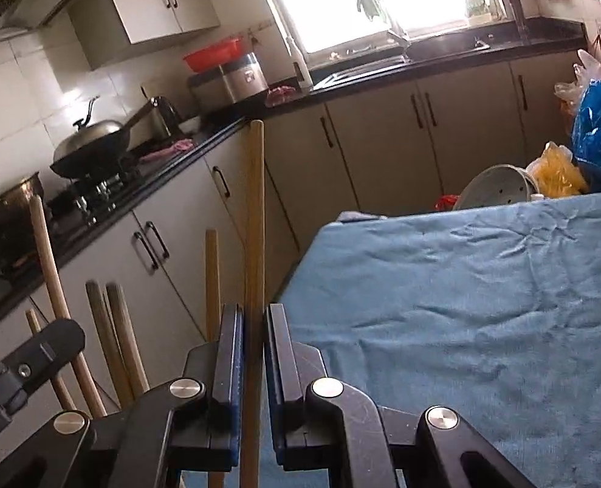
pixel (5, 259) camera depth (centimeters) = 81.0
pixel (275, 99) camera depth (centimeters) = 162.7
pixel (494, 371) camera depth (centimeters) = 26.2
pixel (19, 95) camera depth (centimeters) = 105.2
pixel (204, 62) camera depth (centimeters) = 167.2
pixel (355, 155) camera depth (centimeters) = 144.9
